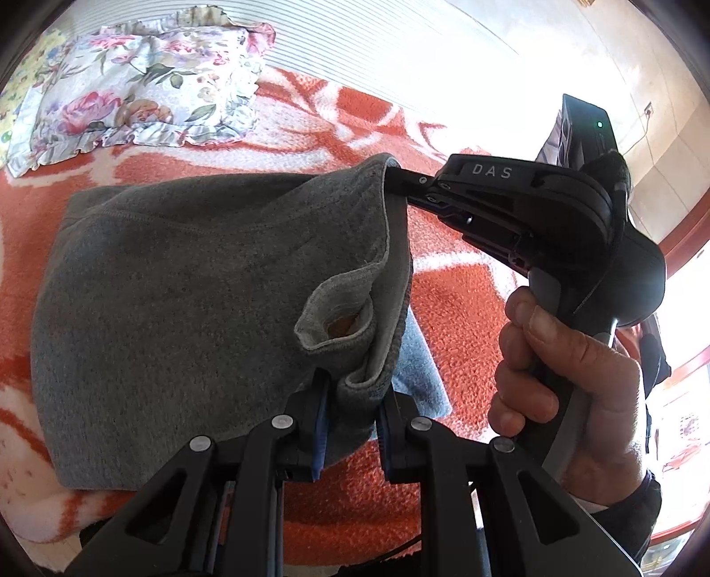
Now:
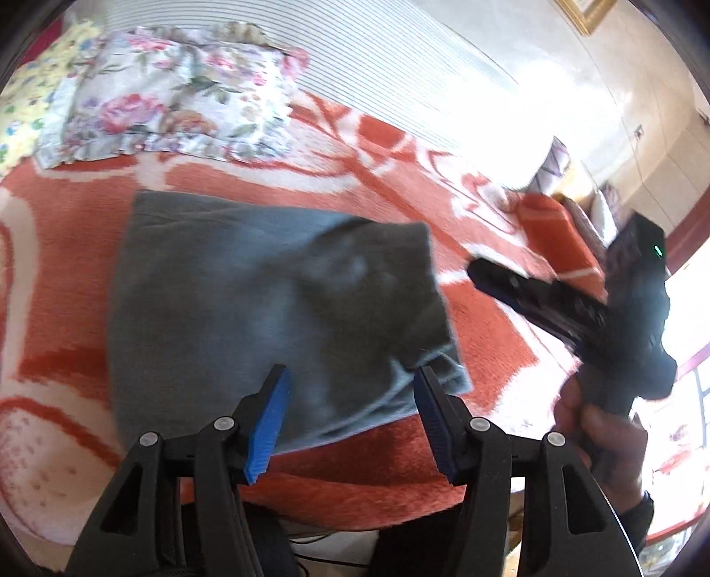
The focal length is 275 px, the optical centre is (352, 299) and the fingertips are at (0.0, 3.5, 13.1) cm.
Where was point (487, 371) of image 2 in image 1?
[480, 378]
